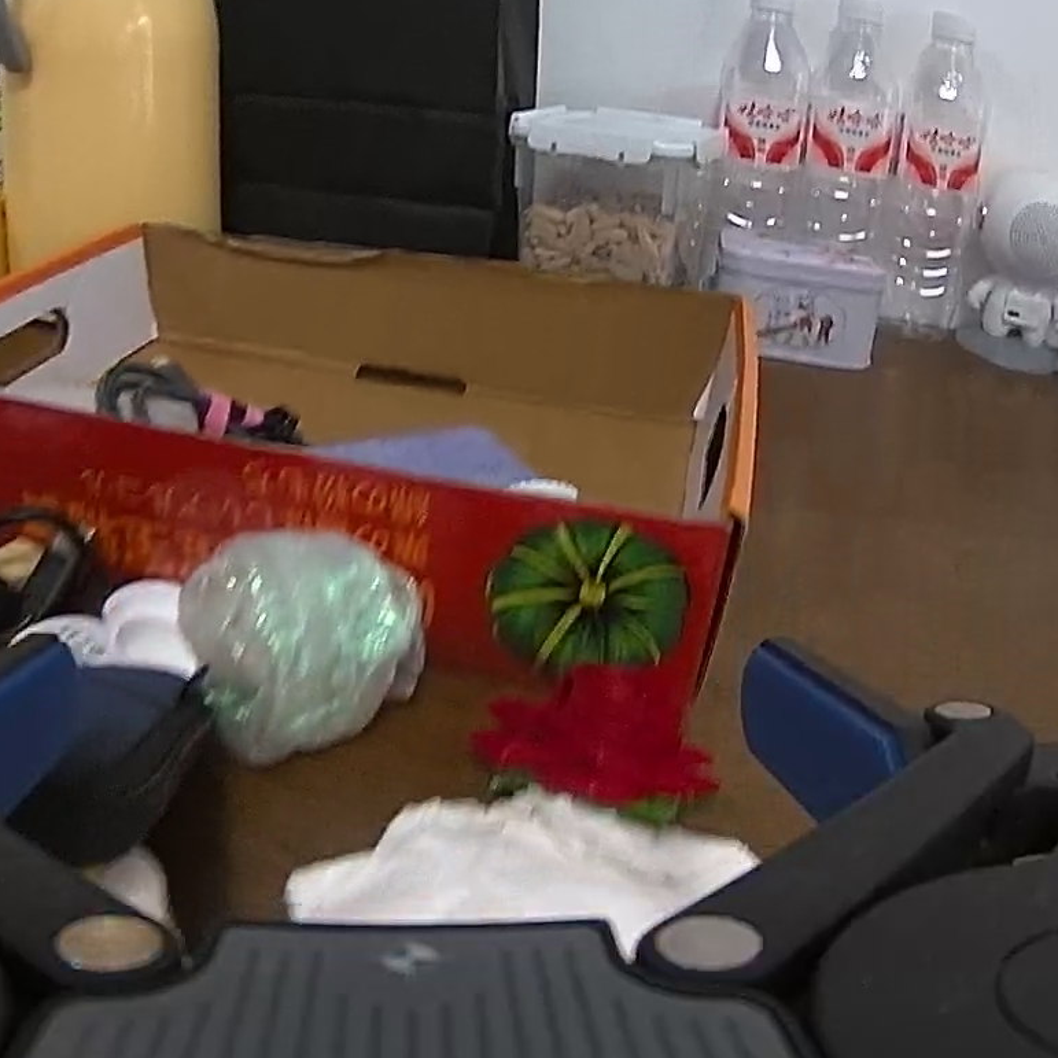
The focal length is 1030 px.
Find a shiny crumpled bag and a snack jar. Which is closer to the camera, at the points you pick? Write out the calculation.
Shiny crumpled bag: pixel (301, 627), depth ~ 26.1 cm
Snack jar: pixel (604, 216), depth ~ 61.0 cm
Compare the depths: 26.1 < 61.0
Answer: shiny crumpled bag
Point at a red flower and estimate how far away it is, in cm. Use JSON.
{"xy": [597, 736], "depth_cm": 25.1}
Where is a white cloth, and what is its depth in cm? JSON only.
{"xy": [522, 862], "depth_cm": 22.5}
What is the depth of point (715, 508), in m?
0.305
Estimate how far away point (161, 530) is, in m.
0.332
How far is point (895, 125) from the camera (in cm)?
61.5
